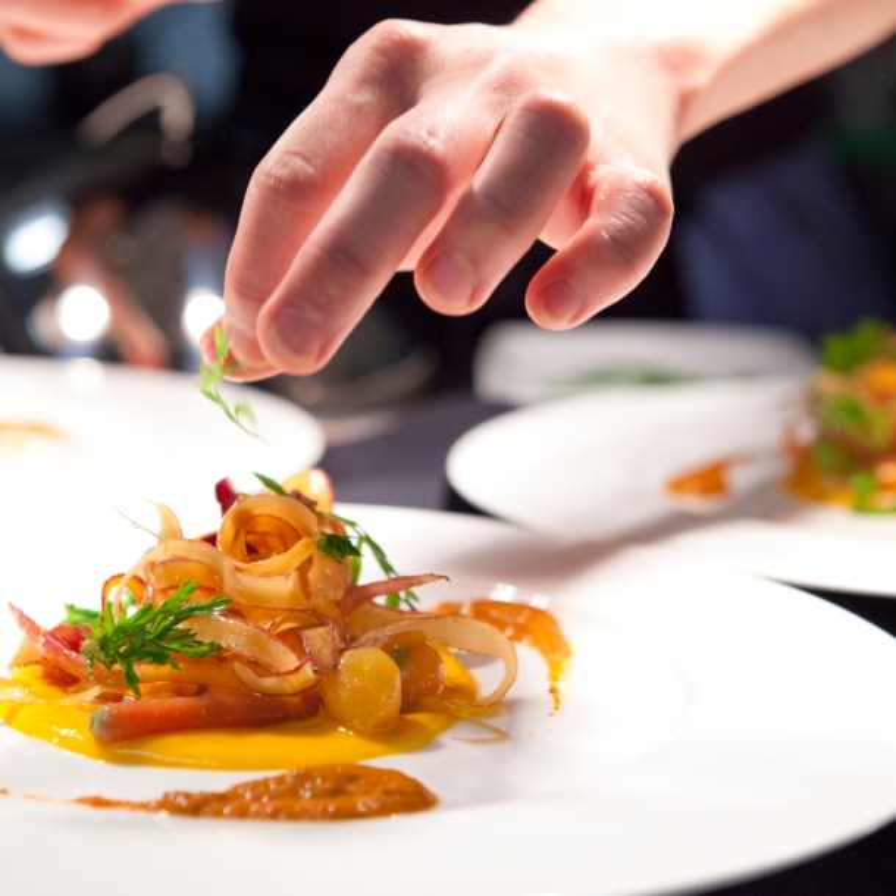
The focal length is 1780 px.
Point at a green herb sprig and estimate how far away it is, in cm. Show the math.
Pixel: (351, 547)
Edge pixels: (256, 473), (416, 602)
Apparent size = √((416 - 256)² + (602 - 473)²) = 206 px
Real size ≈ 4.8 cm
Distance = focal length × real size / apparent size = 1780 × 4.8 / 206 = 41.5 cm
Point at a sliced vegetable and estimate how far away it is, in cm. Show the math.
Pixel: (196, 714)
Edge pixels: (90, 723), (319, 702)
Apparent size = √((319 - 90)² + (723 - 702)²) = 230 px
Real size ≈ 5.0 cm
Distance = focal length × real size / apparent size = 1780 × 5.0 / 230 = 38.7 cm
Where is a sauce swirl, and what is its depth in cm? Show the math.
Pixel: (291, 796)
Edge pixels: (74, 802), (435, 796)
Apparent size = √((435 - 74)² + (802 - 796)²) = 361 px
Real size ≈ 7.2 cm
Distance = focal length × real size / apparent size = 1780 × 7.2 / 361 = 35.5 cm
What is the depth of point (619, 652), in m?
0.441
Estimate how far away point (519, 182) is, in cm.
40.4
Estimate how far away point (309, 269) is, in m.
0.389
